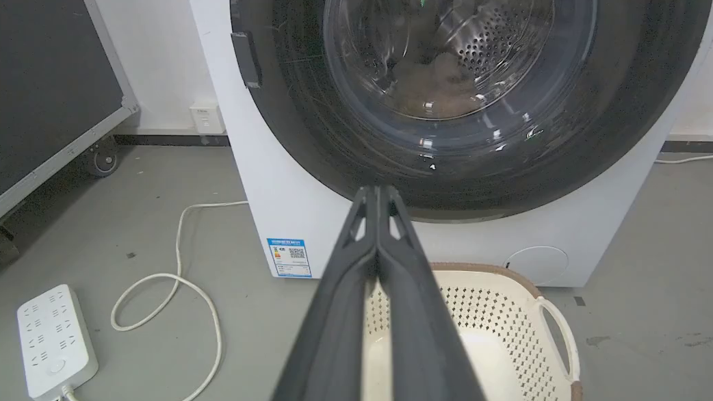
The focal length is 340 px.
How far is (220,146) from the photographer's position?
3.897ft

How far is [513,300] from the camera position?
20.54 inches

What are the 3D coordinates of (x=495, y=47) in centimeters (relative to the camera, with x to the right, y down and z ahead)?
(17.8, -19.6, 40.2)

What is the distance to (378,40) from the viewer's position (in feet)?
1.35

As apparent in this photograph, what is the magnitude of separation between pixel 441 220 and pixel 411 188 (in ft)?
0.24

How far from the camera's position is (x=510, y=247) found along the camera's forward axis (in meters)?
0.56

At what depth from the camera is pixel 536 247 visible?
56.0cm

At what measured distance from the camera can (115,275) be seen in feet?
2.56

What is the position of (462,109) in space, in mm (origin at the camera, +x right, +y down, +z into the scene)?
(151, -129, 456)

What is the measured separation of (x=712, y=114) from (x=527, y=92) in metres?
0.99

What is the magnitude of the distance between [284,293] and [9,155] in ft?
2.26

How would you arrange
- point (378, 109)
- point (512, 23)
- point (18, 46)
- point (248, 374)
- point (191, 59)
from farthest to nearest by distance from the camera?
point (191, 59)
point (18, 46)
point (248, 374)
point (378, 109)
point (512, 23)

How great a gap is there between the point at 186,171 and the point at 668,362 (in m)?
1.26

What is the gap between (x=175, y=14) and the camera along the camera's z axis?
929 mm

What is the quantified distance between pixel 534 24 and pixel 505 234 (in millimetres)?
324

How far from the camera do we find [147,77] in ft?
3.49

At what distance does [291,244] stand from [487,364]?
392 millimetres

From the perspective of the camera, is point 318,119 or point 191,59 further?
point 191,59

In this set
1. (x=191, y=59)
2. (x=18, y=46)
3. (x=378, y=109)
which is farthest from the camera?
(x=191, y=59)

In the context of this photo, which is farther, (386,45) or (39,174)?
(39,174)

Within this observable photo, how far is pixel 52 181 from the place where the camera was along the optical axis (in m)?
1.10

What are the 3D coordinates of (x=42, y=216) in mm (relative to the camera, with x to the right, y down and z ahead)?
(-875, 45, 969)
